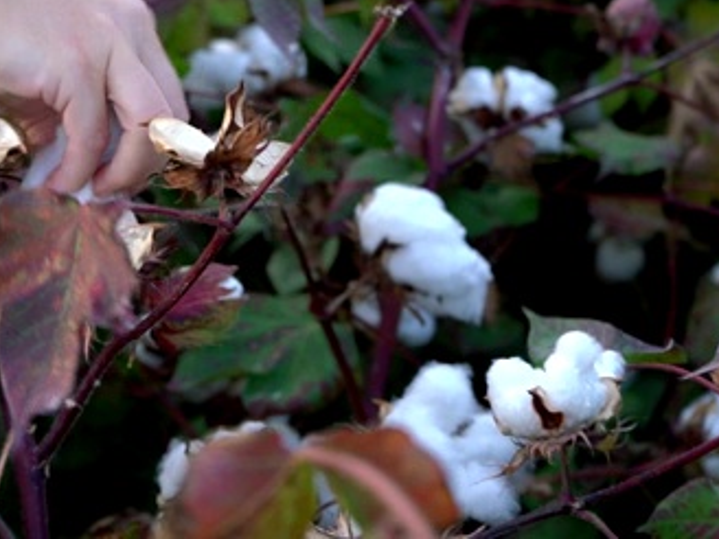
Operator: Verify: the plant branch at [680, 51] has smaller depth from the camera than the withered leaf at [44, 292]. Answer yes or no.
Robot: No
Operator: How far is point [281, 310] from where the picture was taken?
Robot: The z-distance from the camera to point [281, 310] is 1.45m.
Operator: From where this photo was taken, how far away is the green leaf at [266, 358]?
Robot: From the lens, the green leaf at [266, 358] is about 1.41m away.
